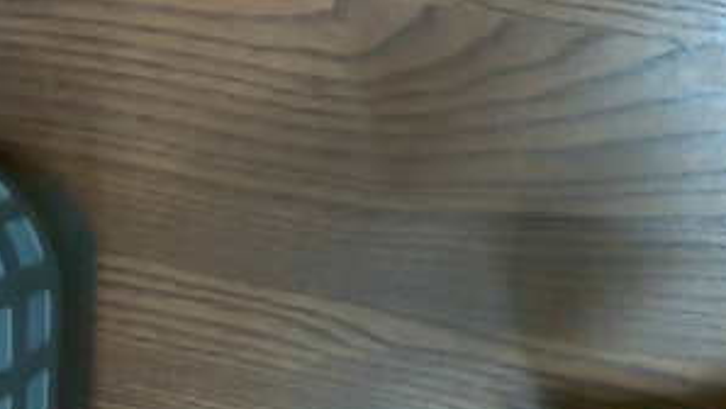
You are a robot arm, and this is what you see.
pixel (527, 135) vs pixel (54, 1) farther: pixel (54, 1)
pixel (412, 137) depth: 31 cm
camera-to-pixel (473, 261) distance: 31 cm
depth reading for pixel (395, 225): 32 cm
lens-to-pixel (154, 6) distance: 33 cm
